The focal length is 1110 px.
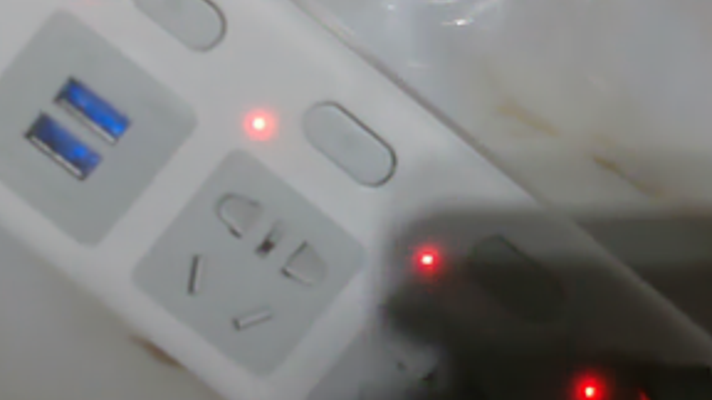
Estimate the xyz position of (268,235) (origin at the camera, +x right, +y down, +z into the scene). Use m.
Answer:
(-0.017, 0.007, 0.224)

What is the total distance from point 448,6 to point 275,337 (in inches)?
3.19

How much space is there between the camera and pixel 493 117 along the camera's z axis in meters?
0.247

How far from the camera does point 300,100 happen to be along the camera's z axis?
22.1 centimetres

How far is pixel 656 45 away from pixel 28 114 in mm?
132

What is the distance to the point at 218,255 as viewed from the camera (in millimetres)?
225

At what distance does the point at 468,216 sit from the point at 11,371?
11.1cm

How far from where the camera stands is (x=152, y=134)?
223 millimetres

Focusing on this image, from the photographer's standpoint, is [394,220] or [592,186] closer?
[394,220]

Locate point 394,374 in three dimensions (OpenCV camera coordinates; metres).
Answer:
(0.008, 0.035, 0.225)

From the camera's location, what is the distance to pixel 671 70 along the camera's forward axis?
0.799 feet

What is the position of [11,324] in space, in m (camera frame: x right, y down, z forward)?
(-0.075, 0.027, 0.260)

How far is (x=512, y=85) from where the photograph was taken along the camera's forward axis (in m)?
0.246

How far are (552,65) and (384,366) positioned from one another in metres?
0.076

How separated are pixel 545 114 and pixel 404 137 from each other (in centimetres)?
4.2

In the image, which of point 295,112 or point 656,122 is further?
point 656,122

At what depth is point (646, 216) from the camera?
0.247 m

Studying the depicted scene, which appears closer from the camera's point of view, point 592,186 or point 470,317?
point 470,317

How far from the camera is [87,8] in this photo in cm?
22.2

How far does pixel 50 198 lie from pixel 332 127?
56 millimetres

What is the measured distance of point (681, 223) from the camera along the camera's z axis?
9.73 inches
